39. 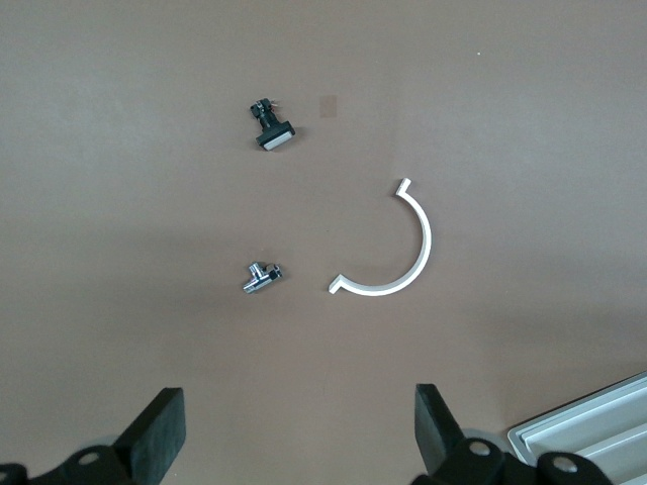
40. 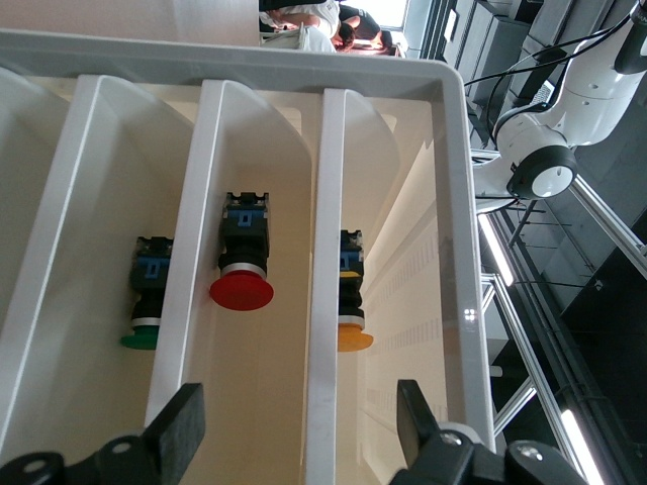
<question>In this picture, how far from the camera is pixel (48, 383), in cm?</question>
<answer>18.4 centimeters.</answer>
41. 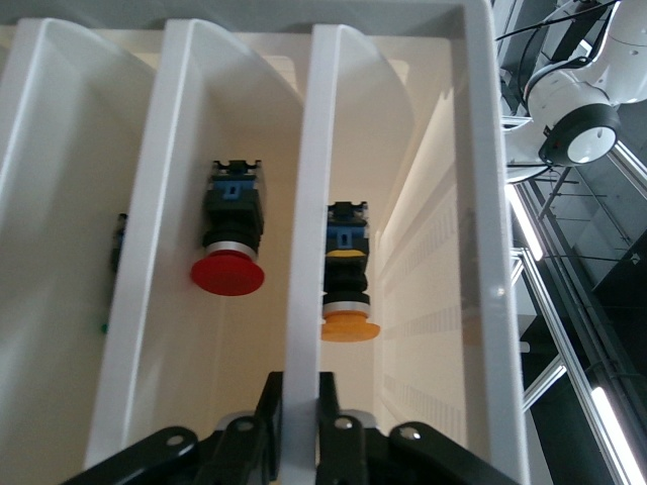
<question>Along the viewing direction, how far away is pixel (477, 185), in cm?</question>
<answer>14.7 centimeters.</answer>
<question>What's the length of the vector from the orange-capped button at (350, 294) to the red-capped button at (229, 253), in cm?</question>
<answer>6.8 centimeters.</answer>
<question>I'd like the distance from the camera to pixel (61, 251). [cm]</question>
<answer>19.5 centimeters.</answer>
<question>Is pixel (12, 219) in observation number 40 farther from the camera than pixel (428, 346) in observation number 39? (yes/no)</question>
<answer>No.</answer>
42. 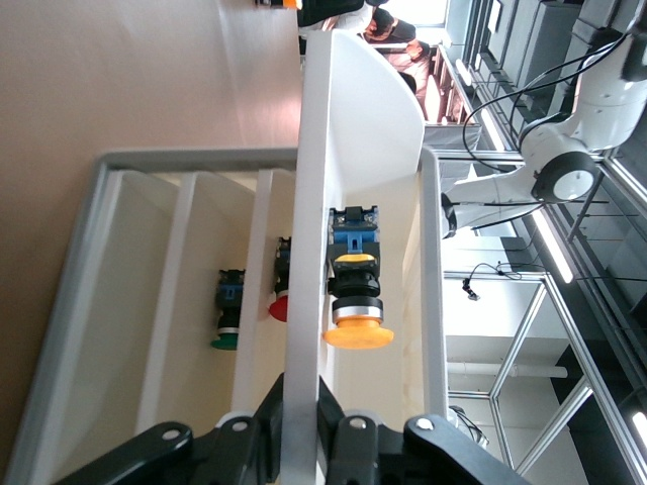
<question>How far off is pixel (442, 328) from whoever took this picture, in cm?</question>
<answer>26.3 centimeters.</answer>
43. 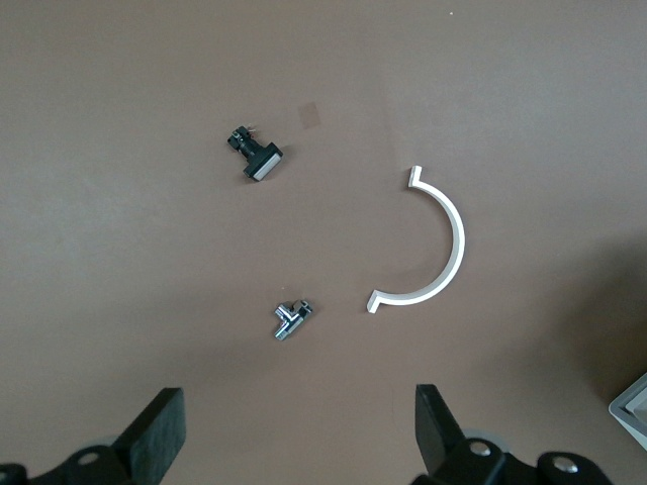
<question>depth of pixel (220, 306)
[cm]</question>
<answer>51.6 centimeters.</answer>
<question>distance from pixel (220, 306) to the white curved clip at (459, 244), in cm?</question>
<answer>31.9 centimeters.</answer>
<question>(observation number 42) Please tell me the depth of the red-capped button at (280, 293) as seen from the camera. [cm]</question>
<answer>34.7 centimeters.</answer>
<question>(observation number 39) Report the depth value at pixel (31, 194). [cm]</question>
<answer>57.0 centimeters.</answer>
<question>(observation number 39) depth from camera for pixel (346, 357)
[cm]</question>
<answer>60.2 centimeters.</answer>
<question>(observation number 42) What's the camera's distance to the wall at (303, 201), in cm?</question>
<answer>17.1 centimeters.</answer>
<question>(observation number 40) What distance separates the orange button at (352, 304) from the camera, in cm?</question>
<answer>25.1 centimeters.</answer>
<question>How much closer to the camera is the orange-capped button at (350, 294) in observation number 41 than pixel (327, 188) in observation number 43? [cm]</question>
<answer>28.6 centimeters.</answer>
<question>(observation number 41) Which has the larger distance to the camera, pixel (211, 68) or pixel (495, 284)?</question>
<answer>Pixel (211, 68).</answer>
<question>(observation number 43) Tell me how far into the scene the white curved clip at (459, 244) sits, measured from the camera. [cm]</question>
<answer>49.6 centimeters.</answer>
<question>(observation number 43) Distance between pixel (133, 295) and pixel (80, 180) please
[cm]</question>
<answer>16.2 centimeters.</answer>
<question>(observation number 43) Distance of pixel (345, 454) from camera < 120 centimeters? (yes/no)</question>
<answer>Yes.</answer>
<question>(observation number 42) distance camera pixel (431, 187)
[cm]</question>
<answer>30.0 centimeters.</answer>
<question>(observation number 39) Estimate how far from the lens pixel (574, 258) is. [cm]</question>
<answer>56.8 centimeters.</answer>
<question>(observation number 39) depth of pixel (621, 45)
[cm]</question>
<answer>51.9 centimeters.</answer>
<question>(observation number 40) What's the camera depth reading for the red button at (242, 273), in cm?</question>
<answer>23.8 centimeters.</answer>
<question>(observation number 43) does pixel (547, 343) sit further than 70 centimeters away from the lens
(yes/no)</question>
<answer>No.</answer>
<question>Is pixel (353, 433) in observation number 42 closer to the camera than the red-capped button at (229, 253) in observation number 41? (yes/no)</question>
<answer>Yes.</answer>
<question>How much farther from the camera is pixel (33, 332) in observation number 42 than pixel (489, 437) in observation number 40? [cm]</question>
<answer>12.5 centimeters.</answer>
